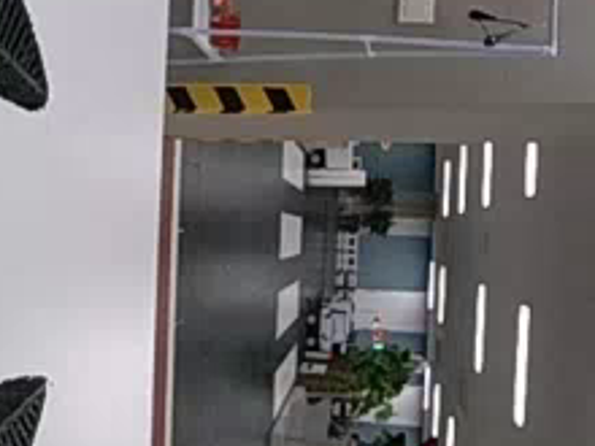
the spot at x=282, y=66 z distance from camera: 7 feet
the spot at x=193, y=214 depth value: 12 feet
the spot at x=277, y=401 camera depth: 23 feet
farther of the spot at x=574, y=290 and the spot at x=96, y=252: The spot at x=574, y=290
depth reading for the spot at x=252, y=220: 17 feet
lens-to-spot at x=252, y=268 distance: 18 feet
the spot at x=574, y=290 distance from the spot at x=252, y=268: 9 feet
